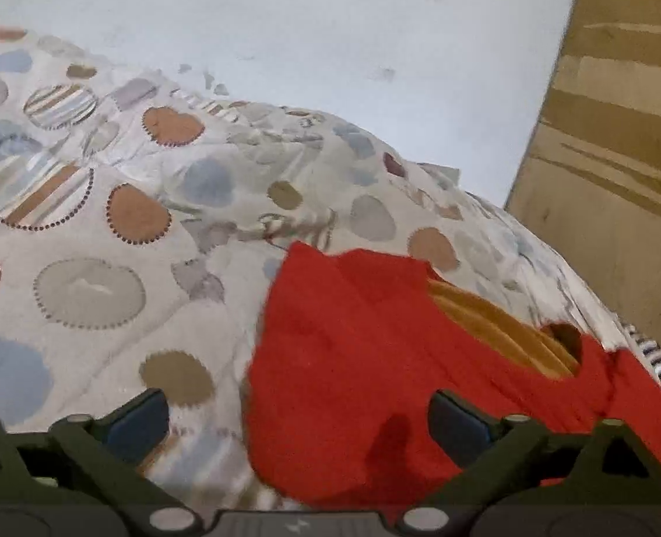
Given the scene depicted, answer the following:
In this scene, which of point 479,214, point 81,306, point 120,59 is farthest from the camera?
point 120,59

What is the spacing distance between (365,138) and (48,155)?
1.267 ft

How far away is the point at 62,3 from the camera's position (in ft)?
2.952

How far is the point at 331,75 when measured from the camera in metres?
1.183

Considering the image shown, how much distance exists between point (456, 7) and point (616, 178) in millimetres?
712

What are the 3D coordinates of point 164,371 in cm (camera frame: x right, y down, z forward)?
(-7.8, 4.9, 19.0)

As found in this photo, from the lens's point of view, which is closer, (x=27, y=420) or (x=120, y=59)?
(x=27, y=420)

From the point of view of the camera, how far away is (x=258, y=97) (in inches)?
45.92

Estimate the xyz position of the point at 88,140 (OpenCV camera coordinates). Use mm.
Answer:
(-204, -112, 316)

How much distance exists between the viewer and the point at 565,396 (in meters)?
0.284

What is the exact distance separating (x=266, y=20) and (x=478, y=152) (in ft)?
2.619

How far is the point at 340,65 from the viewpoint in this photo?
1.177 meters

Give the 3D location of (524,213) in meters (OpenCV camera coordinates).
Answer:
(0.665, -0.191, 1.366)

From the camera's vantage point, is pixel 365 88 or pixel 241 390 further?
pixel 365 88

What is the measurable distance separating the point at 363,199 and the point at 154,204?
0.728 feet

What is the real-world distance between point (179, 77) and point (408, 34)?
2.281 feet

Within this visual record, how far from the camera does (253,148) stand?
0.388 m

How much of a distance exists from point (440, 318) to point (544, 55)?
142.0 centimetres

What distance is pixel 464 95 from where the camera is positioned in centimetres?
128.2

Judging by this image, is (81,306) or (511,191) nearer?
(81,306)

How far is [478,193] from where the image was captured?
1430mm

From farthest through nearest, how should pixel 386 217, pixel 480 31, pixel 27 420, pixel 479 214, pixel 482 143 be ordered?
pixel 482 143
pixel 480 31
pixel 479 214
pixel 386 217
pixel 27 420

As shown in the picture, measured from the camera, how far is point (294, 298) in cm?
23.6
